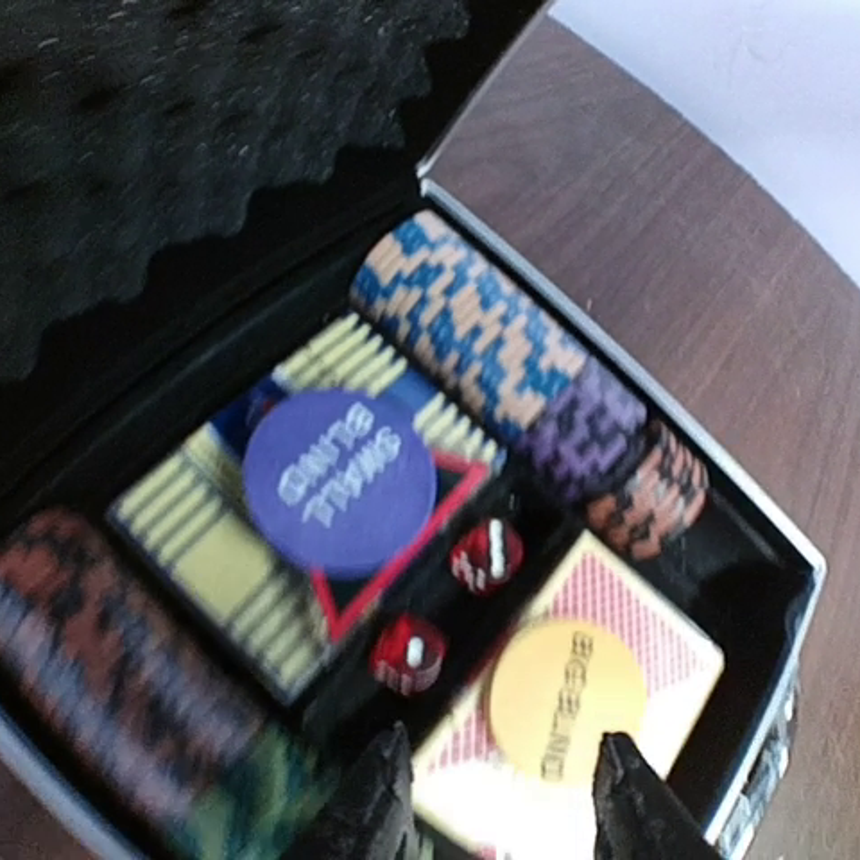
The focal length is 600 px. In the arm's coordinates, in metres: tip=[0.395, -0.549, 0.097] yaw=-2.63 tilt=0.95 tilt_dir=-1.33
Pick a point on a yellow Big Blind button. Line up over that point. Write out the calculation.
Yellow Big Blind button: pixel (567, 685)
Where the gripper would land: (431, 751)
Gap right in the picture ≈ 0.035 m
Gap up in the picture ≈ 0.018 m
Picture right, in the arm's axes = (cos(yaw), sin(yaw)) = (cos(-2.63), sin(-2.63)) = (-0.872, -0.490)
Picture up, in the arm's axes = (-sin(yaw), cos(yaw)) = (0.490, -0.872)
Move = gap right × picture right + gap up × picture up = 0.035 × (-0.872, -0.490) + 0.018 × (0.490, -0.872) = (-0.022, -0.033) m
Goal = tip + move = (0.395, -0.549) + (-0.022, -0.033) = (0.373, -0.582) m
Distance to move = √((-0.022)² + (-0.033)²) = 0.040 m
Lined up before the move (within 0.02 m)? 0.040 ≥ 0.02, so no
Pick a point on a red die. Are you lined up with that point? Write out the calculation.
Red die: pixel (407, 653)
Where the gripper would land: (431, 751)
Gap right in the picture ≈ -0.006 m
Gap up in the picture ≈ 0.025 m
Picture right, in the arm's axes = (cos(yaw), sin(yaw)) = (cos(-2.63), sin(-2.63)) = (-0.872, -0.490)
Picture up, in the arm's axes = (-sin(yaw), cos(yaw)) = (0.490, -0.872)
Move = gap right × picture right + gap up × picture up = -0.006 × (-0.872, -0.490) + 0.025 × (0.490, -0.872) = (0.017, -0.019) m
Goal = tip + move = (0.395, -0.549) + (0.017, -0.019) = (0.412, -0.568) m
Distance to move = √(0.017² + (-0.019)²) = 0.025 m
Lined up (within 0.02 m)? 0.025 ≥ 0.02, so no
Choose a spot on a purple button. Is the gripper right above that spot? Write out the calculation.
Purple button: pixel (341, 479)
Where the gripper would land: (431, 751)
Gap right in the picture ≈ -0.029 m
Gap up in the picture ≈ 0.061 m
Picture right, in the arm's axes = (cos(yaw), sin(yaw)) = (cos(-2.63), sin(-2.63)) = (-0.872, -0.490)
Picture up, in the arm's axes = (-sin(yaw), cos(yaw)) = (0.490, -0.872)
Move = gap right × picture right + gap up × picture up = -0.029 × (-0.872, -0.490) + 0.061 × (0.490, -0.872) = (0.055, -0.039) m
Goal = tip + move = (0.395, -0.549) + (0.055, -0.039) = (0.450, -0.588) m
Distance to move = √(0.055² + (-0.039)²) = 0.067 m
Lined up (within 0.02 m)? 0.067 ≥ 0.02, so no
